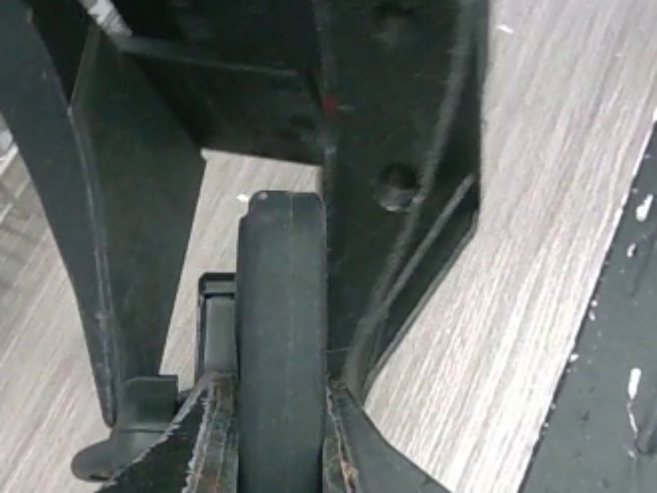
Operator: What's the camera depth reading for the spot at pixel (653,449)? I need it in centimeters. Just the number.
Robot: 36.2
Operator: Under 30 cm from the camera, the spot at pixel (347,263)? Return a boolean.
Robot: true
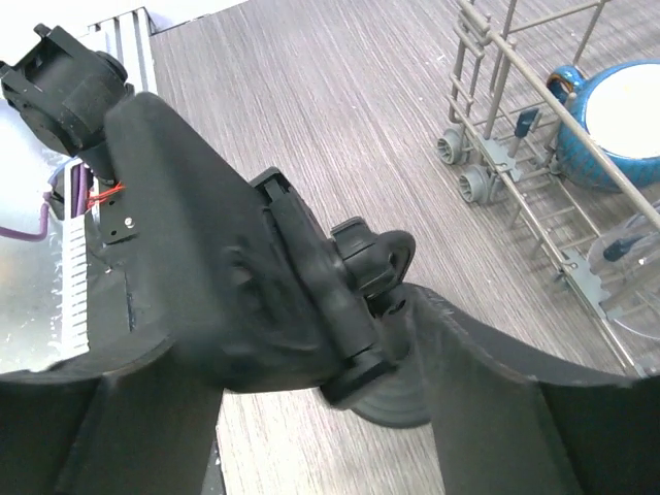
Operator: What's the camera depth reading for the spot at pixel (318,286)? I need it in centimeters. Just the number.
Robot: 12.7
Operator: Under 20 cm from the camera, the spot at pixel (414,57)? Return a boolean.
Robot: false
